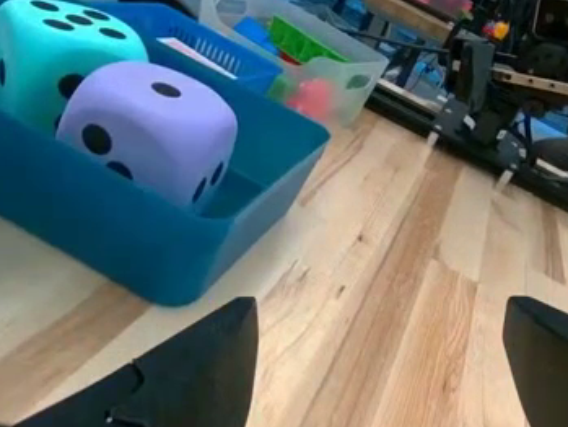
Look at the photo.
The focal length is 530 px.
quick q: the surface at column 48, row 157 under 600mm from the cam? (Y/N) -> Y.
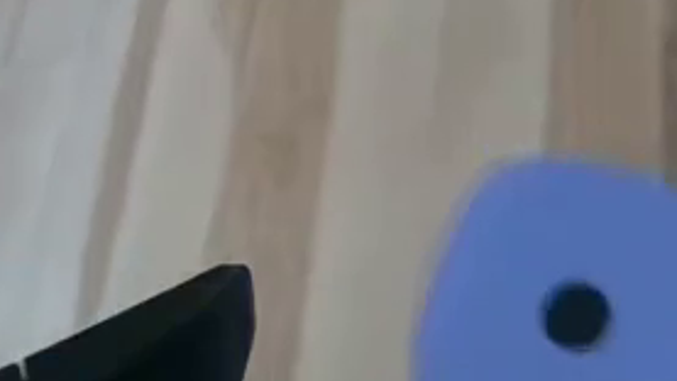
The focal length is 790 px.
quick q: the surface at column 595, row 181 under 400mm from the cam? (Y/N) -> Y.
